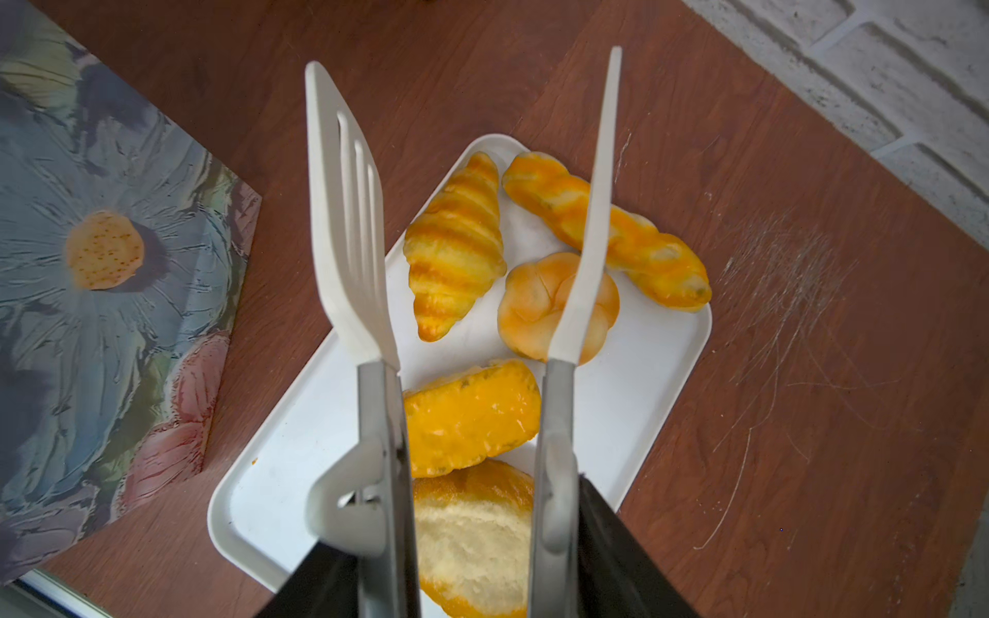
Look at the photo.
Hey, is the ridged croissant within 13 cm of your fingertips right now? no
To reach the flour-dusted oval loaf at pixel <470, 539>, how far do I go left or right, up or down, forward or back? Reply in plain English. 0.6 cm to the left, 14.3 cm down and 7.7 cm forward to reach the flour-dusted oval loaf at pixel <470, 539>.
How far is the round knot roll laterally from where the fingertips are? Reply in plain English. About 3.9 cm to the right, I think.
Check the distance from my fingertips to the small loaf at pixel <470, 417>. Reply in plain English. About 15.1 cm from the small loaf at pixel <470, 417>.
L/R offset to the twisted braided stick from the tips? Reply in plain English. Roughly 13.6 cm to the right for the twisted braided stick.
Does the end effector need a leftward or rightward shift to align with the tray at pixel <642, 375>? Reply in plain English. For the tray, it's right.
So how far away from us is the round knot roll in this picture? Reply in plain English. About 27.1 cm.
